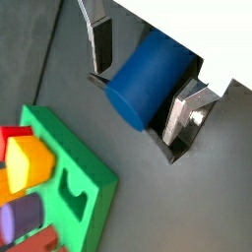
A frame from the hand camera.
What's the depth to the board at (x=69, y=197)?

That's 26.0 cm.

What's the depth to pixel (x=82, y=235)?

That's 22.8 cm.

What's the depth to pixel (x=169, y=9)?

That's 7.1 cm.

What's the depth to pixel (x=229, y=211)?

That's 17.1 cm.

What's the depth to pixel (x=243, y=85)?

That's 16.3 cm.

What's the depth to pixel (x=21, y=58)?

That's 34.1 cm.

